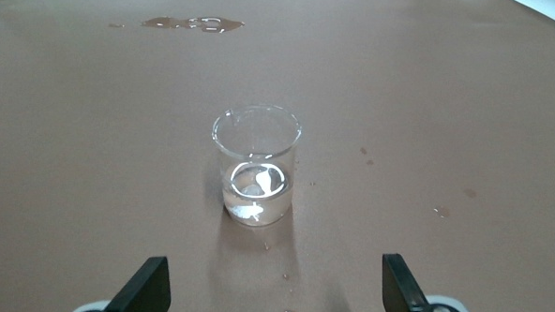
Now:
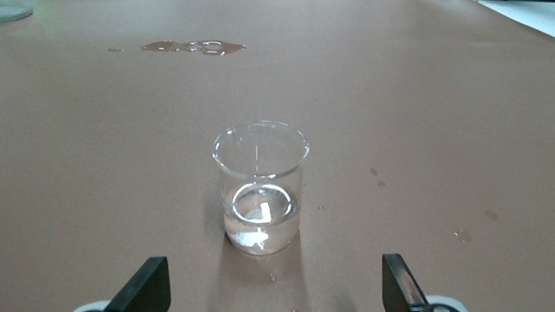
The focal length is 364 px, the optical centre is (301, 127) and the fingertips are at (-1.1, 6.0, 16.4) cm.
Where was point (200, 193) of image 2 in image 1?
[200, 168]
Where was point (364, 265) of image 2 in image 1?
[350, 237]
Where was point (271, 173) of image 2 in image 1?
[266, 153]
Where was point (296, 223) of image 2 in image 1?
[289, 197]
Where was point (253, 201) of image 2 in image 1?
[249, 177]
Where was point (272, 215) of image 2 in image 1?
[266, 190]
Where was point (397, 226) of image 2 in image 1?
[383, 202]
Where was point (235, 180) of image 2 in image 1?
[233, 159]
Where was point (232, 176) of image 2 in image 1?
[230, 156]
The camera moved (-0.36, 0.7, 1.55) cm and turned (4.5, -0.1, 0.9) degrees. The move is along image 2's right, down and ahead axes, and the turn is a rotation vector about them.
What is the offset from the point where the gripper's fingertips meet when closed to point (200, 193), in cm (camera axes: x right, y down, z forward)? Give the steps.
In image 1: (200, 168)
Lens distortion: small
With the camera's turn undone = (200, 168) rotated by (-4.5, 0.1, -0.9) degrees = (200, 199)
Parallax in y = 199 - 193 = 6 px, too small to triangulate
Estimated depth ~ 24.4 cm
Right of the camera = (x - centre x) * depth / focal length = (200 - 301) * 24.4 / 364 = -6.8 cm
Down from the camera = (y - centre y) * depth / focal length = (193 - 127) * 24.4 / 364 = 4.4 cm
Offset = (right, down, depth) - fingertips = (-6.8, 4.4, 24.4) - (-1.1, 6.0, 16.4) = (-5.7, -1.6, 8.0) cm
Between the fingers? no
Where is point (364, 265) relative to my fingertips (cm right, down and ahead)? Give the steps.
In image 1: (350, 237)
Lens distortion: small
With the camera's turn undone = (350, 237) rotated by (-4.5, 0.1, -0.9) degrees = (354, 268)
Parallax in x = 354 - 364 = -10 px
Pixels from centre = 354 - 301 = 53 px
Depth = (focal length * move right - pixels from centre * move ahead) / parallax = (364 * (-0.36) - 53 * 1.55) / (-10) = (-131.04 - 82.15) / (-10) = -213.19 / (-10) = 21.3 cm
Right of the camera = (x - centre x) * depth / focal length = (364 - 301) * 21.3 / 364 = 3.7 cm
Down from the camera = (y - centre y) * depth / focal length = (265 - 127) * 21.3 / 364 = 8.1 cm
Offset = (right, down, depth) - fingertips = (3.7, 8.1, 21.3) - (-1.1, 6.0, 16.4) = (4.8, 2.1, 4.9) cm
Between the fingers? no
